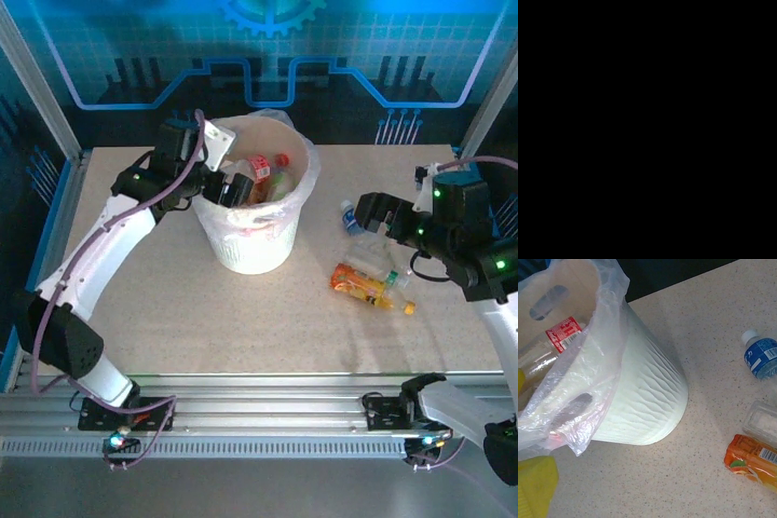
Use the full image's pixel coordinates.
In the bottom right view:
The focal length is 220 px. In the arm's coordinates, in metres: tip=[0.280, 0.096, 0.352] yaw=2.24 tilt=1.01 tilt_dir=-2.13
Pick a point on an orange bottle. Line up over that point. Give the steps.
Orange bottle: pixel (754, 458)
Going straight down, the gripper lands at: (761, 484)
Offset right in the picture ~ -0.003 m
Offset up in the picture ~ 0.035 m
Picture right, in the arm's axes = (cos(yaw), sin(yaw)) = (cos(2.24), sin(2.24)) = (-0.620, 0.784)
Picture up, in the arm's axes = (-sin(yaw), cos(yaw)) = (-0.784, -0.620)
Move = offset right * picture right + offset up * picture up = -0.003 * (-0.620, 0.784) + 0.035 * (-0.784, -0.620) = (-0.026, -0.024) m
Goal = tip + move = (0.280, 0.096) + (-0.026, -0.024) = (0.254, 0.072) m
Distance to move = sqrt((-0.026)**2 + (-0.024)**2) = 0.035 m
Lined up already (within 0.02 m)? 0.035 >= 0.02, so no
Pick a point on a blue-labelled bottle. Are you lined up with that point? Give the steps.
Blue-labelled bottle: pixel (765, 355)
Going straight down, the gripper lands at: (761, 484)
Offset right in the picture ~ 0.045 m
Offset up in the picture ~ 0.196 m
Picture right, in the arm's axes = (cos(yaw), sin(yaw)) = (cos(2.24), sin(2.24)) = (-0.620, 0.784)
Picture up, in the arm's axes = (-sin(yaw), cos(yaw)) = (-0.784, -0.620)
Move = offset right * picture right + offset up * picture up = 0.045 * (-0.620, 0.784) + 0.196 * (-0.784, -0.620) = (-0.182, -0.086) m
Goal = tip + move = (0.280, 0.096) + (-0.182, -0.086) = (0.098, 0.010) m
Distance to move = sqrt((-0.182)**2 + (-0.086)**2) = 0.201 m
Lined up (within 0.02 m)? 0.201 >= 0.02, so no
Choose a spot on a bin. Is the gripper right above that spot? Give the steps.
Bin: pixel (645, 398)
Going straight down, the gripper lands at: (761, 484)
Offset right in the picture ~ -0.133 m
Offset up in the picture ~ 0.122 m
Picture right, in the arm's axes = (cos(yaw), sin(yaw)) = (cos(2.24), sin(2.24)) = (-0.620, 0.784)
Picture up, in the arm's axes = (-sin(yaw), cos(yaw)) = (-0.784, -0.620)
Move = offset right * picture right + offset up * picture up = -0.133 * (-0.620, 0.784) + 0.122 * (-0.784, -0.620) = (-0.013, -0.180) m
Goal = tip + move = (0.280, 0.096) + (-0.013, -0.180) = (0.267, -0.084) m
Distance to move = sqrt((-0.013)**2 + (-0.180)**2) = 0.180 m
Lined up (within 0.02 m)? 0.180 >= 0.02, so no
